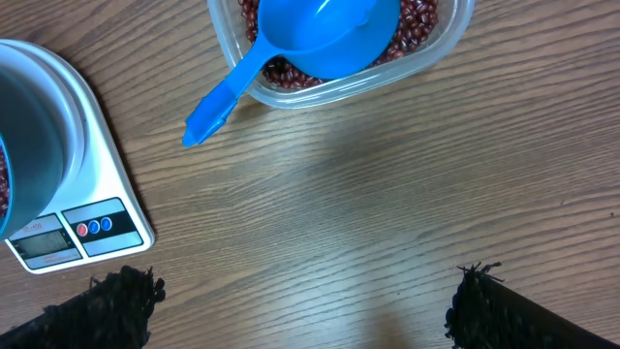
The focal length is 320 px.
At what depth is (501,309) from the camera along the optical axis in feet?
0.247

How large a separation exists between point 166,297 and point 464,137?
0.343m

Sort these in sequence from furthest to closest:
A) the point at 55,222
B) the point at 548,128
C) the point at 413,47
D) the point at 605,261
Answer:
the point at 55,222
the point at 605,261
the point at 548,128
the point at 413,47

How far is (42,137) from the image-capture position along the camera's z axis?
240 millimetres

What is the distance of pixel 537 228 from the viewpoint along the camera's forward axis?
11.16 inches

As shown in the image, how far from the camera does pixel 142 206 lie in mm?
319

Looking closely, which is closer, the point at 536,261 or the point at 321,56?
the point at 321,56

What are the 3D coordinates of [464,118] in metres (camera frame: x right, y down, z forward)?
(0.135, -0.047, 0.269)

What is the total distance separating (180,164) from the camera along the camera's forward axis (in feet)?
1.000

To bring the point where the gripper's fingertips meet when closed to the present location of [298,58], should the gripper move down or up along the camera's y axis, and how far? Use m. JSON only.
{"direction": "up", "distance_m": 0.102}

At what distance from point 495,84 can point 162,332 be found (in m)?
0.420

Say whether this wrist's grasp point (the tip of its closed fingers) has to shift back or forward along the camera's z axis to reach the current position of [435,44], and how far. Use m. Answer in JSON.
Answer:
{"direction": "forward", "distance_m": 0.103}

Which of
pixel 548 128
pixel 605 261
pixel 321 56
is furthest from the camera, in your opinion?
pixel 605 261

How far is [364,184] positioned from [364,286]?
0.105 metres

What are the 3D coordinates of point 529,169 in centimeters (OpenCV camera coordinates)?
(19.4, -0.4, 27.2)

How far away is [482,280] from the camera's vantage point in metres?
0.085

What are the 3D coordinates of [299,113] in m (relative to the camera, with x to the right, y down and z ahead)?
(-0.007, -0.053, 0.282)

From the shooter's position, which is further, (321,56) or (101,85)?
(101,85)

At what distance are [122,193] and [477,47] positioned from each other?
33.9 centimetres

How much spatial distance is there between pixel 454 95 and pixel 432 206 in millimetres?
99

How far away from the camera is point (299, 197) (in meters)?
0.300

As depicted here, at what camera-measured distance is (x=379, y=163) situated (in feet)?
0.935

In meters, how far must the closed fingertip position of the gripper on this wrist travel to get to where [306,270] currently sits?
0.231

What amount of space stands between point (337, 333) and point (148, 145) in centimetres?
27.1

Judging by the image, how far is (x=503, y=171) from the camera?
0.903 feet

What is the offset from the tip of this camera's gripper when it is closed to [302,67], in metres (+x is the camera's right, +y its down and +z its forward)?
(-0.003, -0.100, 0.100)

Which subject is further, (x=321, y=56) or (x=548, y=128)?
(x=548, y=128)
